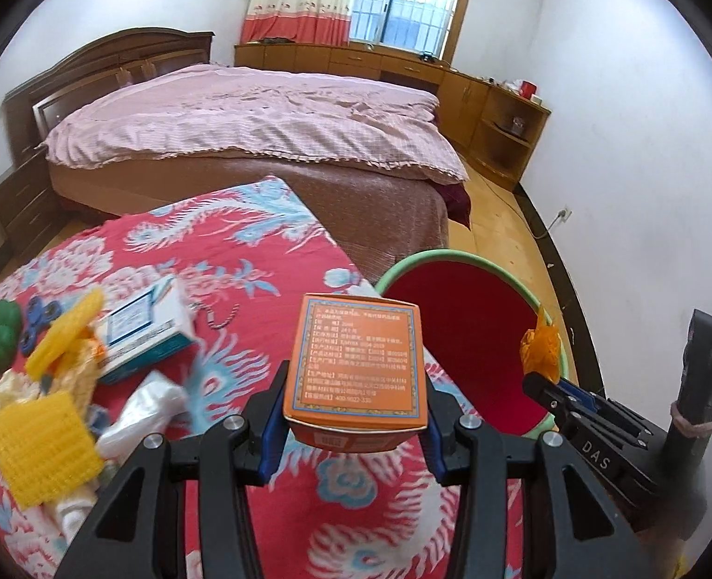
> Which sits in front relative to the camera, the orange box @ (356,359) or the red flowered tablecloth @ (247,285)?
orange box
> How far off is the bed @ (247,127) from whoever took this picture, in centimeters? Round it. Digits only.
67
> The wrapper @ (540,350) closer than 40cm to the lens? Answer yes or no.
Yes.
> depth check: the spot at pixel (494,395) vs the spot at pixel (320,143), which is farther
spot at pixel (320,143)
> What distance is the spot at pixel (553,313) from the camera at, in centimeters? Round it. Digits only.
112
